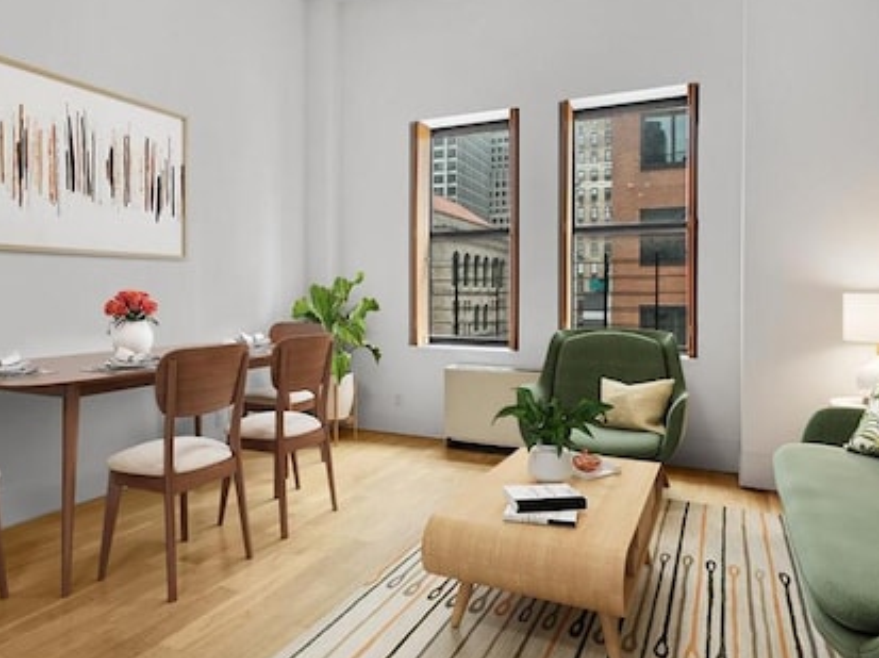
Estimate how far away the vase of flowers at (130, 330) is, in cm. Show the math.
Edges: (130, 289), (130, 362)
Actual span ≈ 34.6 cm
Span in the image = 362 - 289 = 73 px
Focal length ≈ 620 px
Depth = focal length · actual span / span in the image = 620 · 34.6 / 73 = 293.9 cm
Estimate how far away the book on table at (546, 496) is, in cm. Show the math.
Edges: (508, 500), (585, 497)
Actual span ≈ 26.1 cm
Span in the image = √((585 - 508)² + (500 - 497)²) = 77 px
Depth = focal length · actual span / span in the image = 620 · 26.1 / 77 = 210.2 cm
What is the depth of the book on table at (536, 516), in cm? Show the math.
Edges: (503, 512), (579, 519)
Actual span ≈ 24.4 cm
Span in the image = √((579 - 503)² + (519 - 512)²) = 76 px
Depth = focal length · actual span / span in the image = 620 · 24.4 / 76 = 199.1 cm
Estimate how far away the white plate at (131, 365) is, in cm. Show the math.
Edges: (103, 366), (158, 363)
Actual span ≈ 24.0 cm
Span in the image = √((158 - 103)² + (366 - 363)²) = 55 px
Depth = focal length · actual span / span in the image = 620 · 24.0 / 55 = 270.5 cm
